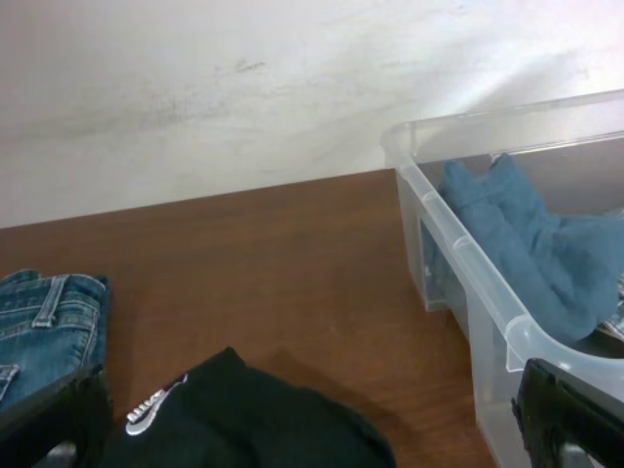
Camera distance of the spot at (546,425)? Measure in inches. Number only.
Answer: 3.3
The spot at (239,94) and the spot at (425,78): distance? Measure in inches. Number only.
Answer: 10.0
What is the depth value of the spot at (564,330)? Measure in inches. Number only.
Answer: 10.0
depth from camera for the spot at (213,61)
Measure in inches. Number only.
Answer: 21.8
